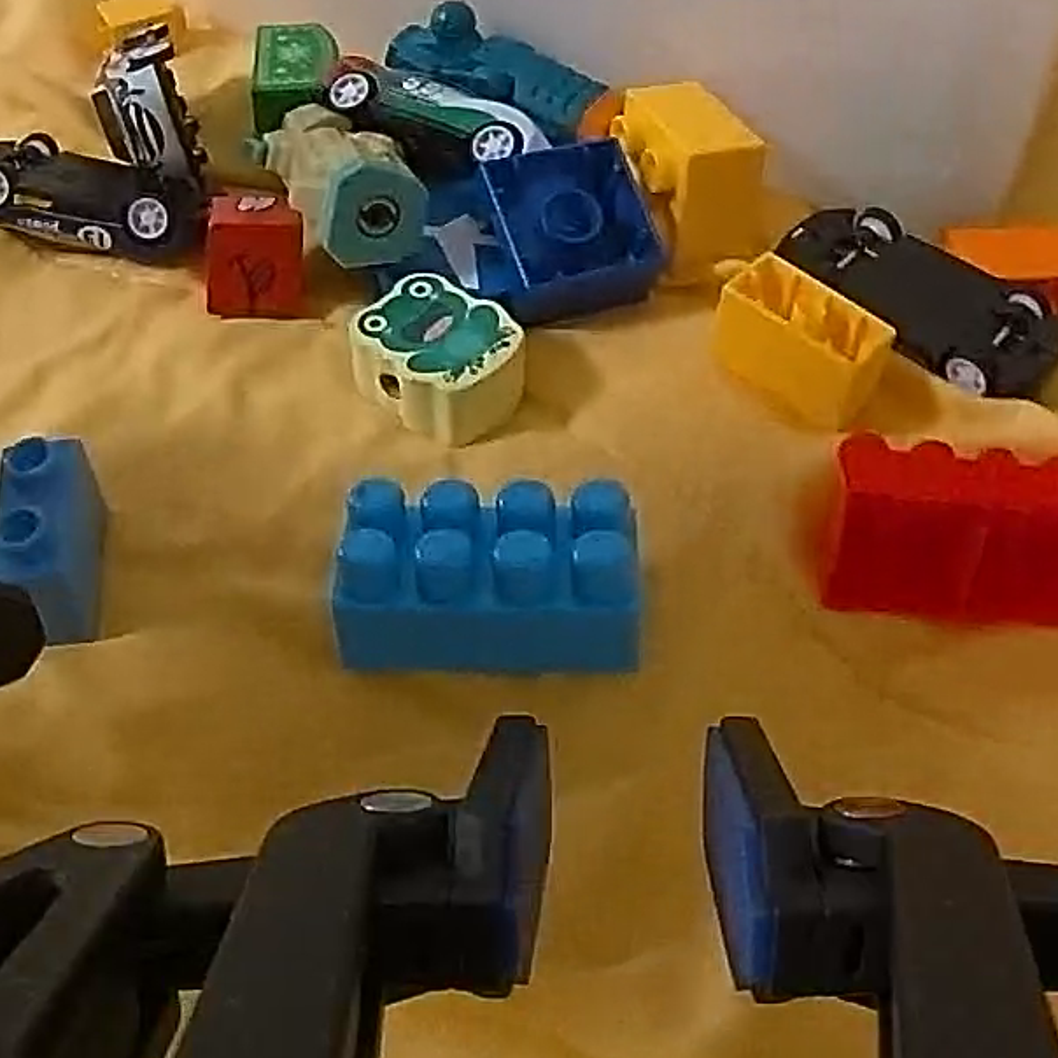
how wide the larger blue brick is?
Answer:
approximately 3.0 cm
Please tell me how long the larger blue brick is.
Answer:
approximately 4.9 cm
